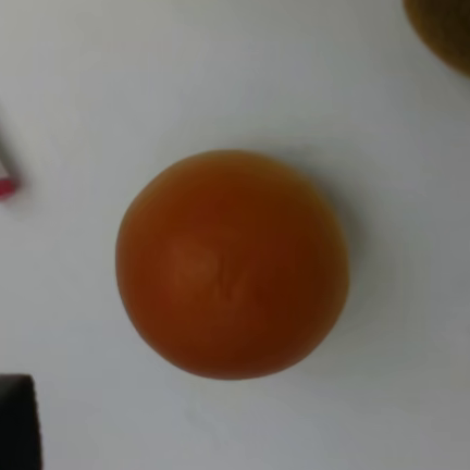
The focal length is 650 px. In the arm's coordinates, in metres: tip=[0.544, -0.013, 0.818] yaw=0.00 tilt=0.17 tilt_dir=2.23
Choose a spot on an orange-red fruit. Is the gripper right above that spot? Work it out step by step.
Orange-red fruit: pixel (232, 263)
Spot straight below the gripper: (277, 313)
Gap right in the picture ≈ -0.011 m
Gap up in the picture ≈ 0.013 m
Picture right, in the arm's axes = (cos(yaw), sin(yaw)) = (cos(0.00), sin(0.00)) = (1.000, 0.000)
Picture up, in the arm's axes = (-sin(yaw), cos(yaw)) = (0.000, 1.000)
Move = gap right × picture right + gap up × picture up = -0.011 × (1.000, 0.000) + 0.013 × (0.000, 1.000) = (-0.011, 0.013) m
New position = tip + move = (0.544, -0.013) + (-0.011, 0.013) = (0.533, 0.000) m
Length of the move = √((-0.011)² + 0.013²) = 0.017 m
Lined up (within 0.02 m)? 0.017 < 0.02, so yes
